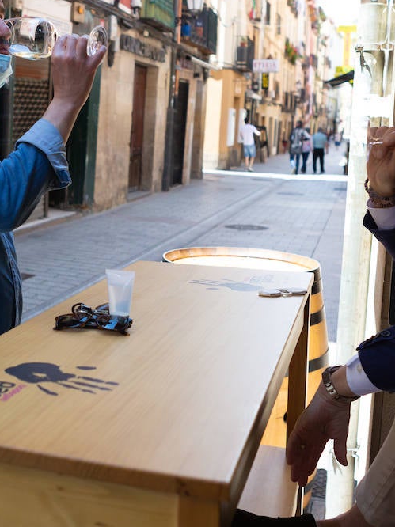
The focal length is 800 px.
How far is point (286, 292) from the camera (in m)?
2.369
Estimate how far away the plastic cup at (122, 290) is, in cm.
201.0
